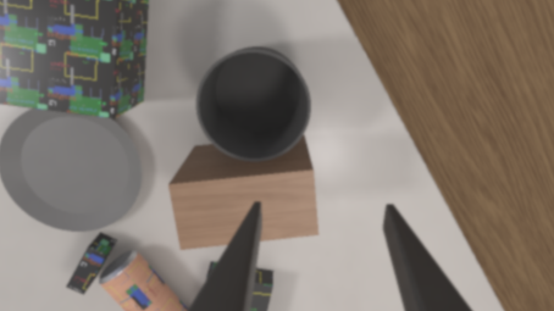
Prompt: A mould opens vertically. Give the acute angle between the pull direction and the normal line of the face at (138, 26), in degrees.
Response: 90

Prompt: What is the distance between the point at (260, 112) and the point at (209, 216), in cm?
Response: 14.4

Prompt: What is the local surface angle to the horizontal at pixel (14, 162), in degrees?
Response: 30

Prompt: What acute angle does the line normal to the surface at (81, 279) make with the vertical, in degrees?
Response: 0

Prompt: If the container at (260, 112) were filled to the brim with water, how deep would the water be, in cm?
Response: 9.0

